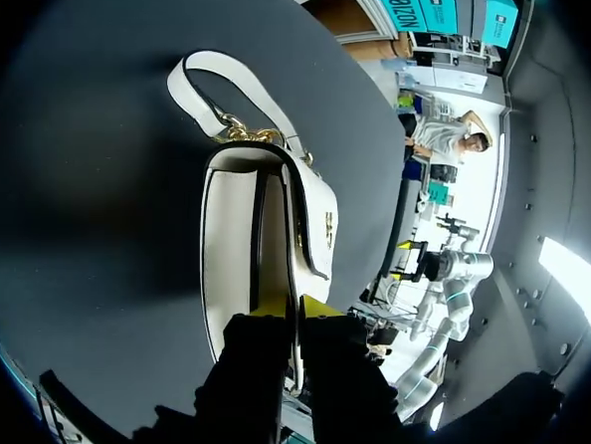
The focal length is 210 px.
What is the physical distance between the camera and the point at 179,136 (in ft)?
0.459

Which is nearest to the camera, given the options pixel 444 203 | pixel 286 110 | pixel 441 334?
pixel 286 110

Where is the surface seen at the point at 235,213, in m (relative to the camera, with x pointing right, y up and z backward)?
(-0.033, 0.005, -0.113)

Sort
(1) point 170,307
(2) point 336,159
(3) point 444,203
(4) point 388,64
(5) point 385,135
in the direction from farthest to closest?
(3) point 444,203
(4) point 388,64
(5) point 385,135
(2) point 336,159
(1) point 170,307

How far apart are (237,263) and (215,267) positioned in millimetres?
15

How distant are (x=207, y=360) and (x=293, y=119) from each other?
1.074ft

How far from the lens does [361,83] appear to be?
0.361 m

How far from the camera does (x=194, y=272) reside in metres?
0.182

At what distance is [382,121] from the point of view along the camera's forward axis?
510mm

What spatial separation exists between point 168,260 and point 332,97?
1.043ft

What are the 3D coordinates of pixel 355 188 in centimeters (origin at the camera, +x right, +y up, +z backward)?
(13.1, 7.3, -44.2)

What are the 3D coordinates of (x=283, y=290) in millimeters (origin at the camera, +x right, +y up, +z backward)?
(-7, -37, -110)

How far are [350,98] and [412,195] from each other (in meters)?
1.341

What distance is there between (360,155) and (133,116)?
417mm

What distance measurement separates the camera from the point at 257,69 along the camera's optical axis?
0.572ft

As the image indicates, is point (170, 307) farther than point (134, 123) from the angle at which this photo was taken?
Yes

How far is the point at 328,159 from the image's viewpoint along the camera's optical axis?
326 millimetres

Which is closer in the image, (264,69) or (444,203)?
(264,69)

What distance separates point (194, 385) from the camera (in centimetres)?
20.0

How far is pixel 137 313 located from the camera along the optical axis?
0.447ft

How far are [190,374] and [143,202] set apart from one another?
0.223 m

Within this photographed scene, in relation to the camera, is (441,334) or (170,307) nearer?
(170,307)

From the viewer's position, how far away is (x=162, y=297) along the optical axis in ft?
0.516
